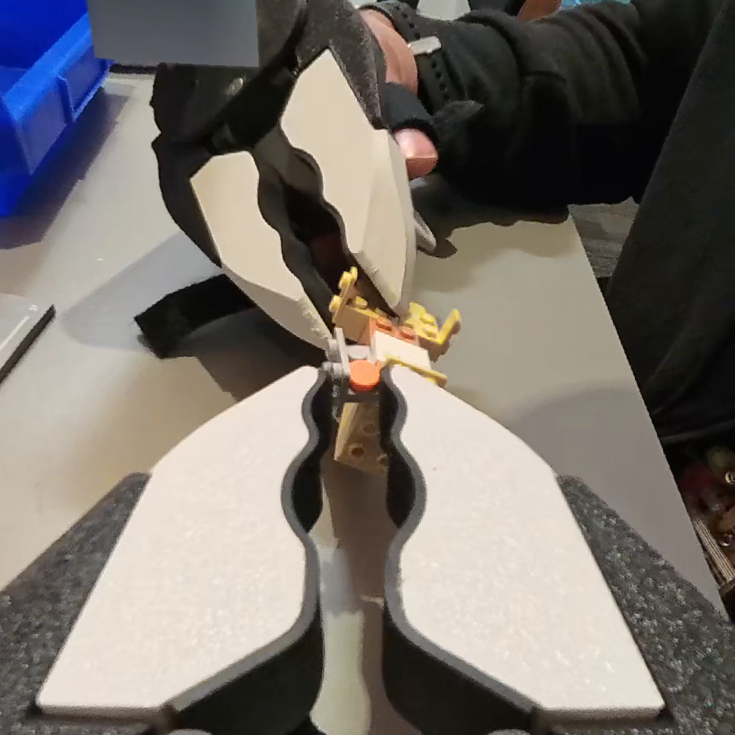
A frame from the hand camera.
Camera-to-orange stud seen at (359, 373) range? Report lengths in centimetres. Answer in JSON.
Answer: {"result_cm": 14.2}
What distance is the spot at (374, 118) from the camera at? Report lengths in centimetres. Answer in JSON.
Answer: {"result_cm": 19.5}
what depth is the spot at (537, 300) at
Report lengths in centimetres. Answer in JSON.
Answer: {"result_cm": 33.1}
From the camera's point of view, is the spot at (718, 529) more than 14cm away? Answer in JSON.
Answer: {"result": true}
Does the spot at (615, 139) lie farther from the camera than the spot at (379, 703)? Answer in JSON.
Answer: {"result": true}
